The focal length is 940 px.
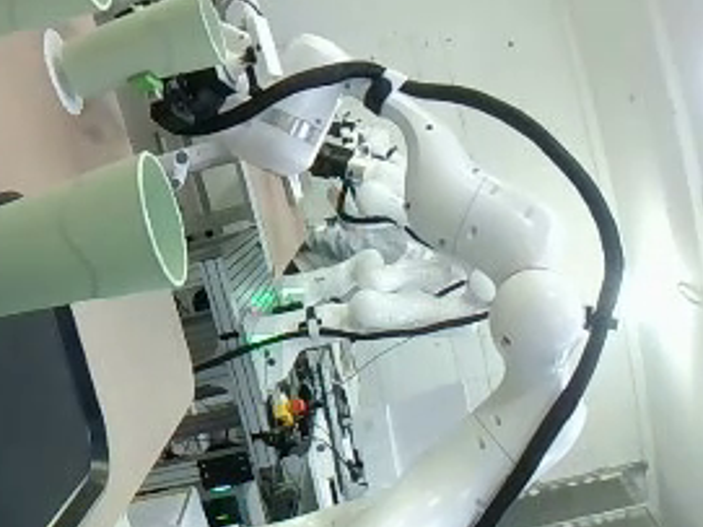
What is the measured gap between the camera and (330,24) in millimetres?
5281

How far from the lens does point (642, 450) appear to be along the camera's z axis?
5.567 m

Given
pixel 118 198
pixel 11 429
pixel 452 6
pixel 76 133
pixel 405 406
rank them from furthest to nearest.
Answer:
pixel 452 6, pixel 405 406, pixel 76 133, pixel 11 429, pixel 118 198

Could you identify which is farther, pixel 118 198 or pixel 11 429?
pixel 11 429

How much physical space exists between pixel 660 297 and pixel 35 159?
4.433 meters

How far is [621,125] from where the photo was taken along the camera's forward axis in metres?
4.895

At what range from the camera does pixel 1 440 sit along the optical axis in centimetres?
61.5

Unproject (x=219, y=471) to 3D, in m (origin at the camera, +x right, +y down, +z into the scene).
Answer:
(-0.385, 0.611, 2.715)

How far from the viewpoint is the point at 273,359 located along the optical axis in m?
2.675

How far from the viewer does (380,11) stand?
5259 mm

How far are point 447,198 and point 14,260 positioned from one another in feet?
2.076

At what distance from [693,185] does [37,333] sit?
12.434 feet

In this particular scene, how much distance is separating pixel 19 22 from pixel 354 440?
2331mm

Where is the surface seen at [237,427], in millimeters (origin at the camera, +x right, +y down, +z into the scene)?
(-337, 485, 2763)

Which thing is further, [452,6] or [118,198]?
[452,6]

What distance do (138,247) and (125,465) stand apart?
1.254 feet

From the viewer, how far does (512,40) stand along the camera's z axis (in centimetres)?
525.8

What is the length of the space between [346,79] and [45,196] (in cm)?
60.0

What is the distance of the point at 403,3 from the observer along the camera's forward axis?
206.40 inches

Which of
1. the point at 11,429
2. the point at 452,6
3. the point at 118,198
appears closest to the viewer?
the point at 118,198

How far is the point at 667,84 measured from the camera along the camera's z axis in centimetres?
413.8

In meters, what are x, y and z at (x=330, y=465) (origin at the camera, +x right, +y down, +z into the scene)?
(-0.054, 0.586, 2.708)

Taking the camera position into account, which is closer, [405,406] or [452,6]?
[405,406]
